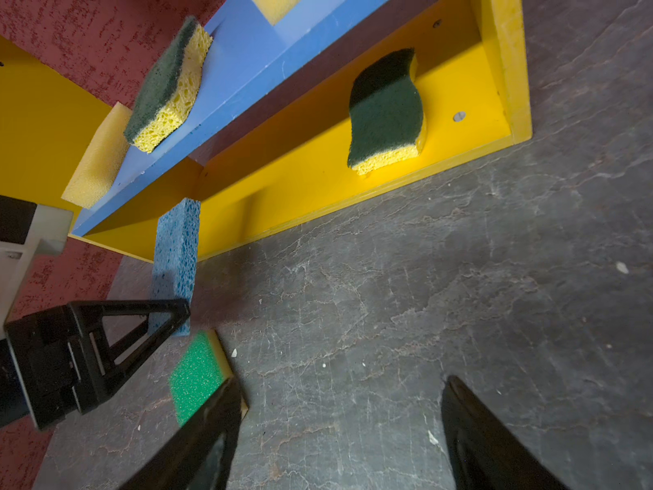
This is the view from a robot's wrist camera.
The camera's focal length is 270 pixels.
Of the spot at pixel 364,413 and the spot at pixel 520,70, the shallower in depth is the spot at pixel 520,70.
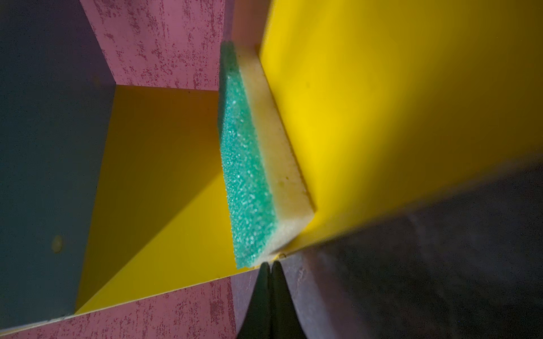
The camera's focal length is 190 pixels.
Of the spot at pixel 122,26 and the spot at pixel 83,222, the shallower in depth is the spot at pixel 83,222.
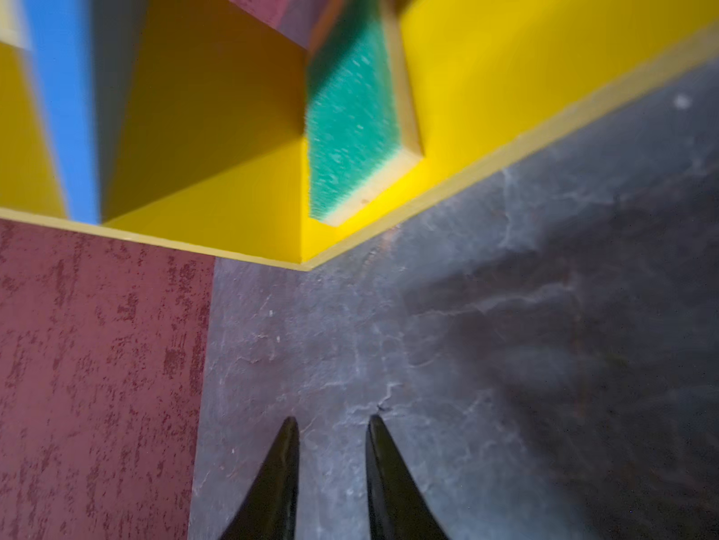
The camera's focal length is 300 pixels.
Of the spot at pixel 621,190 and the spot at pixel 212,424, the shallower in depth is the spot at pixel 621,190.
